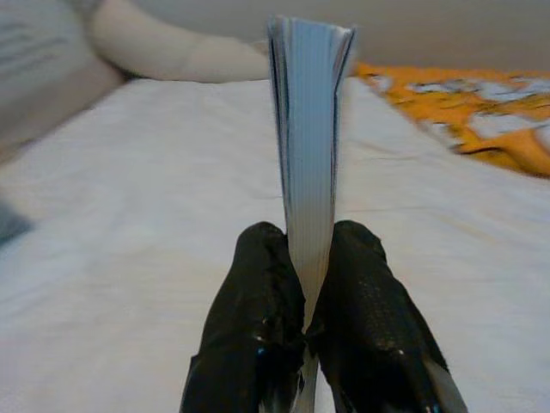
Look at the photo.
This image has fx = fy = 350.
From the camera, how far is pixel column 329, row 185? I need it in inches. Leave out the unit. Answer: 2.9
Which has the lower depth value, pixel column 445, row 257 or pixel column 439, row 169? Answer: pixel column 445, row 257
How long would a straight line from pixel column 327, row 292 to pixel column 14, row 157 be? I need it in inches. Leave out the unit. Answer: 27.0
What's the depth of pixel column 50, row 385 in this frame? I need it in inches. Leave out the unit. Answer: 9.9
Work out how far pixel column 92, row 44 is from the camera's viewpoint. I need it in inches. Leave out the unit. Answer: 36.7
